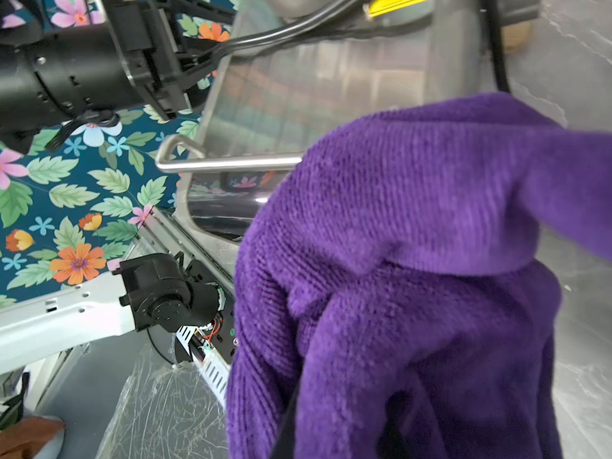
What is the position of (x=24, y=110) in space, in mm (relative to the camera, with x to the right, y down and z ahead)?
(-192, -77, 209)

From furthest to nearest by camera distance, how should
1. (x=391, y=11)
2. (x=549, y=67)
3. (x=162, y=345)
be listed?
(x=162, y=345), (x=549, y=67), (x=391, y=11)

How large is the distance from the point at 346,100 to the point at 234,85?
8.5cm

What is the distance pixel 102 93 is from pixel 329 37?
0.569ft

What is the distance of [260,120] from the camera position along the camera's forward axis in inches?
6.19

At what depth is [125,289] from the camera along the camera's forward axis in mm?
362

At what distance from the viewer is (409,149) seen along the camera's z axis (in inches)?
2.39

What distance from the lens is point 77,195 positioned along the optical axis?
0.586 m

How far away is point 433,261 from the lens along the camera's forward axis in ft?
0.208

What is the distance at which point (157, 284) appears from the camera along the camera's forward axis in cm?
37.7

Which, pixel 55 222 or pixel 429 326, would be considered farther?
pixel 55 222

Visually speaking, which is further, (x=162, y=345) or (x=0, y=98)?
(x=162, y=345)

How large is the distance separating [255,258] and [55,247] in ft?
2.297

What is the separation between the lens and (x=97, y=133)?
56.4cm

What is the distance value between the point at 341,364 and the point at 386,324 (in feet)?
0.042

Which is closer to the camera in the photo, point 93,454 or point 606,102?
point 606,102

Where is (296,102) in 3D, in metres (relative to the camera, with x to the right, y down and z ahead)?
(-0.004, -0.062, 0.147)

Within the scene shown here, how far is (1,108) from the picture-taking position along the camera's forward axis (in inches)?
8.06

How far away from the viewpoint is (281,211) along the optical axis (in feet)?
0.247

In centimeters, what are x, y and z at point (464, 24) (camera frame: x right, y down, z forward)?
(6.7, -8.2, 11.2)

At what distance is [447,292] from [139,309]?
15.19 inches

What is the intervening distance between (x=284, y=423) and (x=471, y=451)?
0.060 m

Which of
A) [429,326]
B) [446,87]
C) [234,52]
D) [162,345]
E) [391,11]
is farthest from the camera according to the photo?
[162,345]
